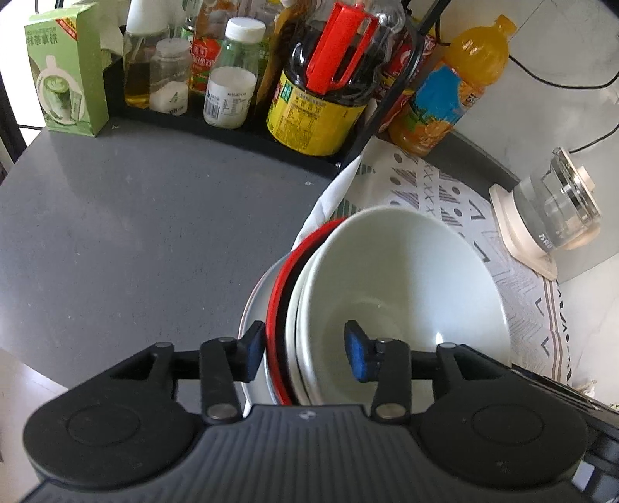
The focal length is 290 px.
From the lens, the point at (380, 29) is about 20.2 centimetres away.
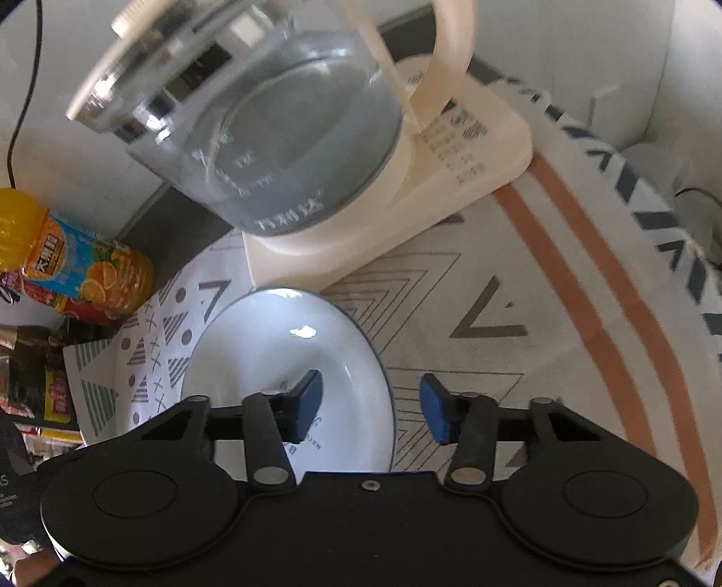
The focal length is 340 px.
From the lens, the point at (417, 364) is about 19.7 centimetres away.
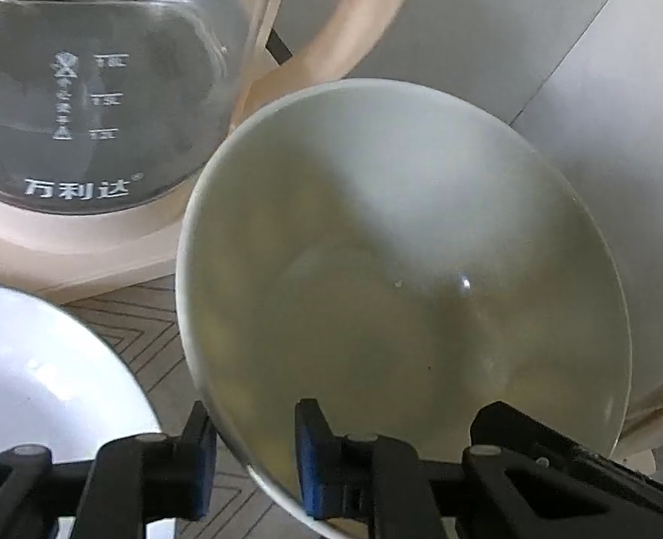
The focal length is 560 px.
From the lens, the point at (516, 276) is about 20.1 centimetres away.
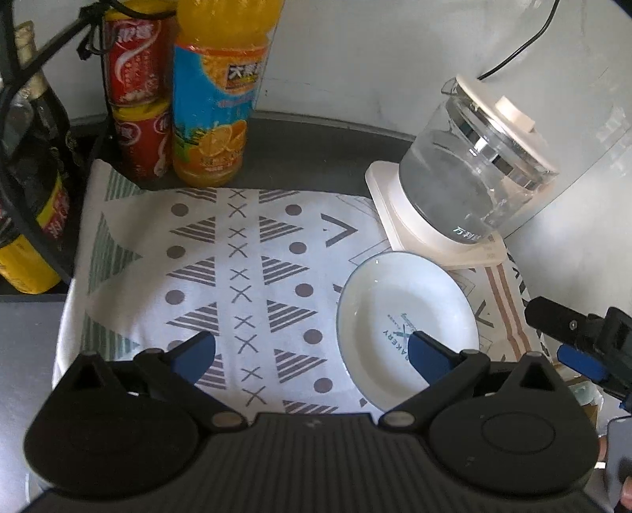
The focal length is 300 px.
From the lens, the point at (140, 74) is about 18.2 centimetres away.
